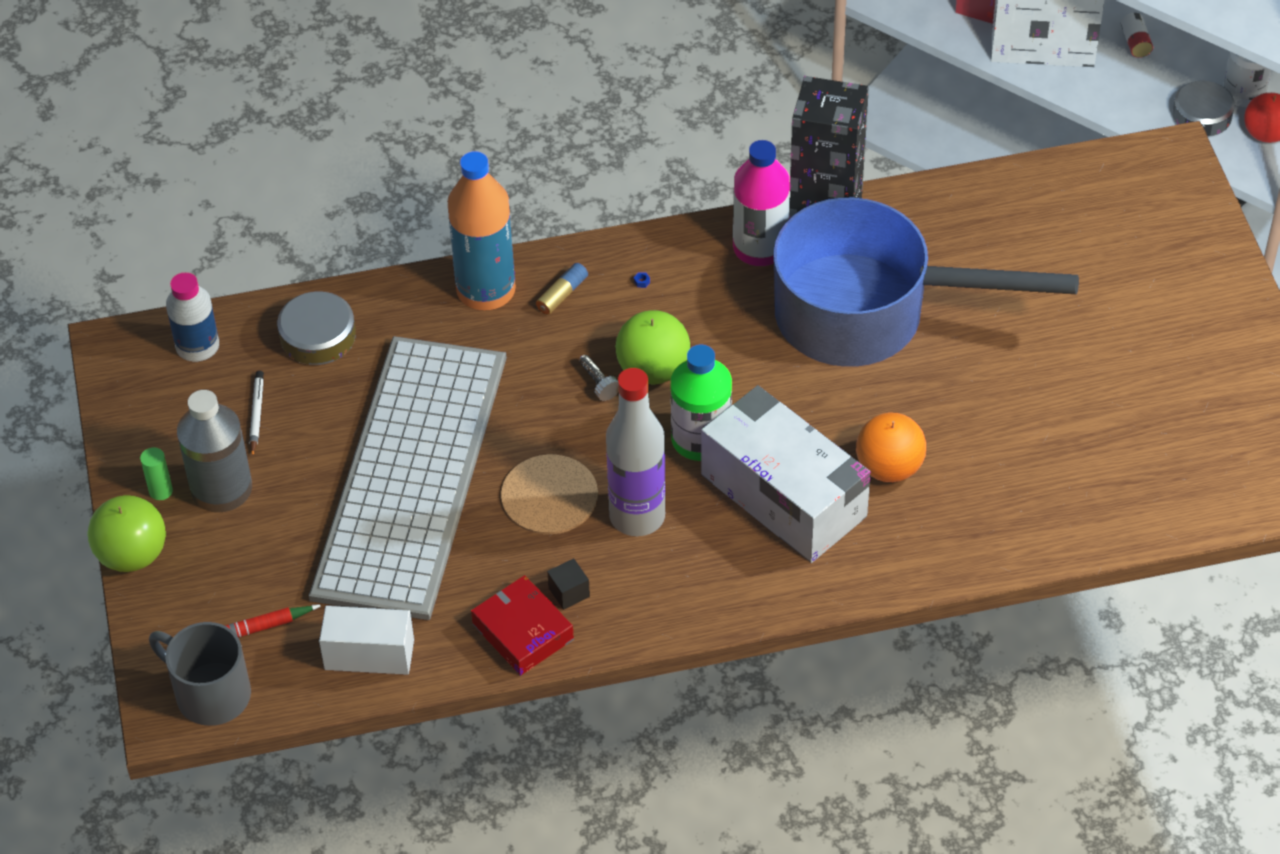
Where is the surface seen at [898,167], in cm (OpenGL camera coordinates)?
(40.0, 40.1, -450.5)

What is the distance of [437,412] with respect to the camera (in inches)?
125.77

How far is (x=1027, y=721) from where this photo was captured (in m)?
3.891

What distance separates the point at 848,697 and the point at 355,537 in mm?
1040

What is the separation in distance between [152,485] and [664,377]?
1.861ft

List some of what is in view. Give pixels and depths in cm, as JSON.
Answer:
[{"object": "box", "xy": [827, 142], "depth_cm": 322.6}, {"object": "block", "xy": [568, 584], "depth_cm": 303.4}]

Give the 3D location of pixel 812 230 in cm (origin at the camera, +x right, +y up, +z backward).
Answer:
(19.5, 22.2, -329.5)

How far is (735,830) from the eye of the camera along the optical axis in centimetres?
379.8

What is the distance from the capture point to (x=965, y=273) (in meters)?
3.190

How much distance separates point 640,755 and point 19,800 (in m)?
0.822

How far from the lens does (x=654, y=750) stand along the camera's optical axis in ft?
12.709

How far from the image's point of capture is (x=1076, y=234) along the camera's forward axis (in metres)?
3.358

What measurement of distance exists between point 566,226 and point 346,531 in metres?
1.420

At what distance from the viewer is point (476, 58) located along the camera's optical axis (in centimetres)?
466.6

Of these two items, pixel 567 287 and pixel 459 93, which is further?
pixel 459 93

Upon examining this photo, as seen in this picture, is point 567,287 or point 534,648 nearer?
point 534,648

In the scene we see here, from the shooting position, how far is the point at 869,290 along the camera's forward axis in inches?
130.20

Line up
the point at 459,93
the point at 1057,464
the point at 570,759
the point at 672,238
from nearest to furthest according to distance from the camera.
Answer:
1. the point at 1057,464
2. the point at 672,238
3. the point at 570,759
4. the point at 459,93
